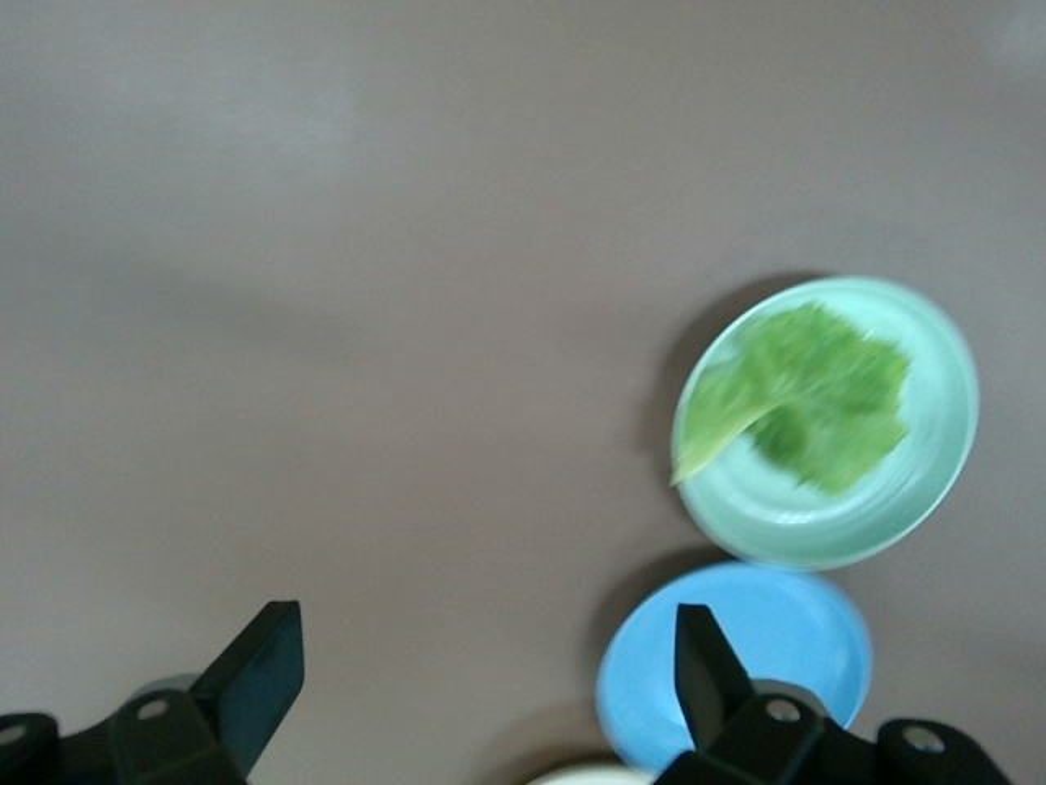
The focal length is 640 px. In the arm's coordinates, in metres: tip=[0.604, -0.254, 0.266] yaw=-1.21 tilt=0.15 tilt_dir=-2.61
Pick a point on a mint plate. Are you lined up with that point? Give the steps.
Mint plate: pixel (935, 483)
Spot straight below the gripper: (501, 399)
Gap right in the image ~ 0.297 m
Gap up in the image ~ -0.064 m
Image right, in the arm's axes = (cos(yaw), sin(yaw)) = (cos(-1.21), sin(-1.21)) = (0.353, -0.936)
Image up, in the arm's axes = (-sin(yaw), cos(yaw)) = (0.936, 0.353)
Move = gap right * image right + gap up * image up = 0.297 * (0.353, -0.936) + (-0.064) * (0.936, 0.353) = (0.045, -0.301) m
New position = tip + move = (0.604, -0.254) + (0.045, -0.301) = (0.649, -0.555) m
Length of the move = sqrt(0.045**2 + (-0.301)**2) = 0.304 m
Lined up (within 0.02 m)? 0.304 >= 0.02, so no
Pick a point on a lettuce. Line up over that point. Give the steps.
Lettuce: pixel (809, 403)
Spot straight below the gripper: (501, 399)
Gap right in the image ~ 0.199 m
Gap up in the image ~ -0.002 m
Image right, in the arm's axes = (cos(yaw), sin(yaw)) = (cos(-1.21), sin(-1.21)) = (0.353, -0.936)
Image up, in the arm's axes = (-sin(yaw), cos(yaw)) = (0.936, 0.353)
Move = gap right * image right + gap up * image up = 0.199 * (0.353, -0.936) + (-0.002) * (0.936, 0.353) = (0.068, -0.187) m
New position = tip + move = (0.604, -0.254) + (0.068, -0.187) = (0.672, -0.441) m
Length of the move = sqrt(0.068**2 + (-0.187)**2) = 0.199 m
Lined up already (within 0.02 m)? 0.199 >= 0.02, so no
